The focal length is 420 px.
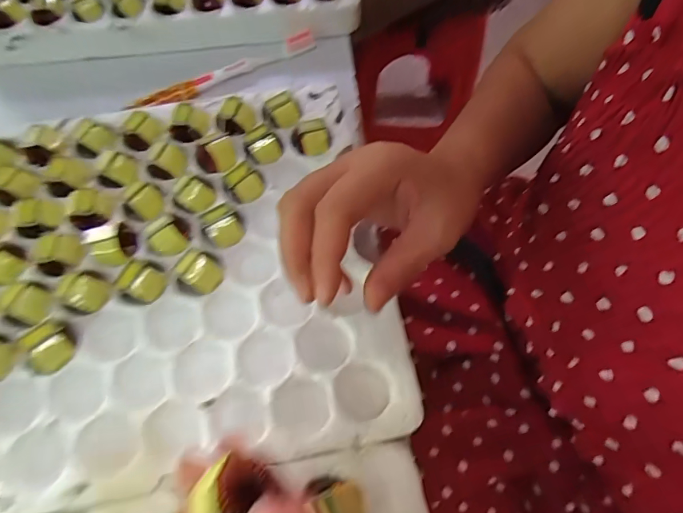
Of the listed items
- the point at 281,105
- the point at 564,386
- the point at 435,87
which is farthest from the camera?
the point at 435,87

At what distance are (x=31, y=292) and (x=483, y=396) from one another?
13.90 inches

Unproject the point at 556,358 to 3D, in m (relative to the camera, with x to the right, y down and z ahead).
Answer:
(0.141, 0.067, 0.275)

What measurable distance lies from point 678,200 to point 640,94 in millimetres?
59

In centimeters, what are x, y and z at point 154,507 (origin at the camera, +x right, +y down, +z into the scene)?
(-10.3, 13.8, 23.0)

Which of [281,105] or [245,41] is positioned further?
[245,41]

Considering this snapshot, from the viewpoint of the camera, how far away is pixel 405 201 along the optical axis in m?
0.212

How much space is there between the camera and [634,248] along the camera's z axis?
225 millimetres

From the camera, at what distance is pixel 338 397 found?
0.255m

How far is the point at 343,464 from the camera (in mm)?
238

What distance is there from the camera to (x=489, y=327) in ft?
1.204

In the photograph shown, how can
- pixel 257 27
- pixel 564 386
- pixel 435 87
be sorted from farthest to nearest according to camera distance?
1. pixel 435 87
2. pixel 257 27
3. pixel 564 386

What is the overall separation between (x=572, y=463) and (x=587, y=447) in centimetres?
11.0

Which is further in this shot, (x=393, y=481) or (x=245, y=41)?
(x=245, y=41)

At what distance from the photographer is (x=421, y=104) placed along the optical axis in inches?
51.06

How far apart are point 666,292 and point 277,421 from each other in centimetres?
21.9

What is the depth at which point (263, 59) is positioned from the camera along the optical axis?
40.7 centimetres

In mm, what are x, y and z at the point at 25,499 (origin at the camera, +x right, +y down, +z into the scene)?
(-174, 133, 230)

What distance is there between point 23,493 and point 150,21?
38.5cm

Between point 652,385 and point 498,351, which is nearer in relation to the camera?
point 652,385

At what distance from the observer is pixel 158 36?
402mm

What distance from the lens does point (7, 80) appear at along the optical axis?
41.0cm

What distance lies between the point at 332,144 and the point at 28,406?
0.268 meters
